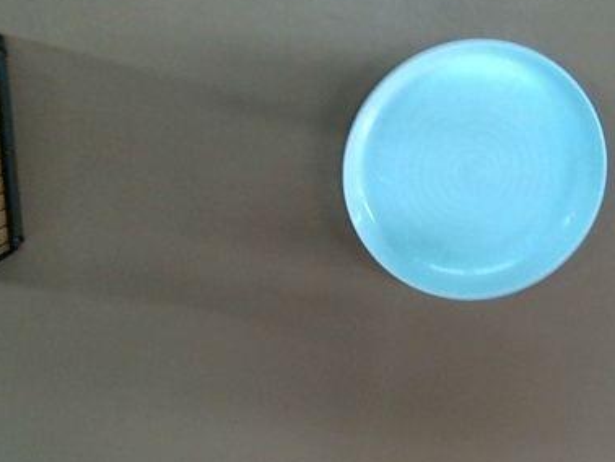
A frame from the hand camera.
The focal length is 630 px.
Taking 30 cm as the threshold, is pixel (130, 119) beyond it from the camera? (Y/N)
Y
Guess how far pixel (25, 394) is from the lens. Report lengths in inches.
22.0 in
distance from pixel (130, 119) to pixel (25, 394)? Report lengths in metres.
0.263 m
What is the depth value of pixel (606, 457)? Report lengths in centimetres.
51.4 cm
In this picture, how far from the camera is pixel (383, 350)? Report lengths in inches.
19.9 in
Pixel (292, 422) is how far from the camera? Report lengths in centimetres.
53.9 cm
